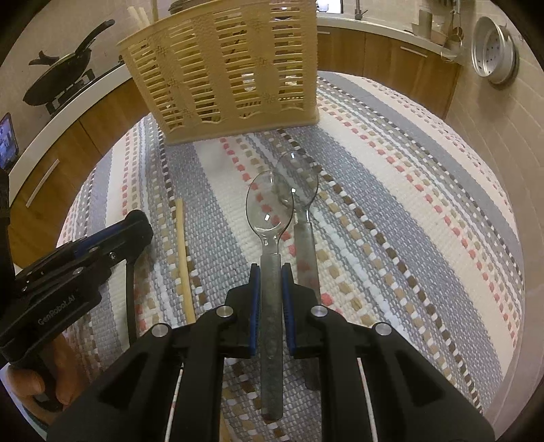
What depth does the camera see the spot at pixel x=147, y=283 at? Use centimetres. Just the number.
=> 13.8
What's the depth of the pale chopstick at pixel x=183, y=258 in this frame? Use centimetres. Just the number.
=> 14.4
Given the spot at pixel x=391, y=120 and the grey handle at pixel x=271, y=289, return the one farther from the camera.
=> spot at pixel x=391, y=120
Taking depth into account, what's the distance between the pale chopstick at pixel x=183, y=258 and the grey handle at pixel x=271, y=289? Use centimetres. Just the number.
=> 7.0
